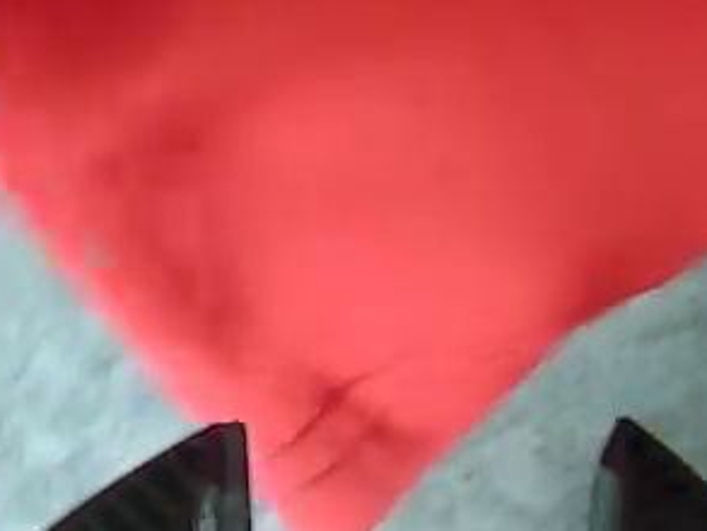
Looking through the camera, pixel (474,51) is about 13.3 centimetres away.
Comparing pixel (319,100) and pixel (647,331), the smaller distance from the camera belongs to pixel (319,100).
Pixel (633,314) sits 16.2 centimetres from the camera.
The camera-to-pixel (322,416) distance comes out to 15.7 centimetres.
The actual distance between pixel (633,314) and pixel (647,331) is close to 0.4 centimetres.
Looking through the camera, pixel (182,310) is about 14.3 centimetres away.
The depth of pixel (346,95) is 13.3 centimetres.
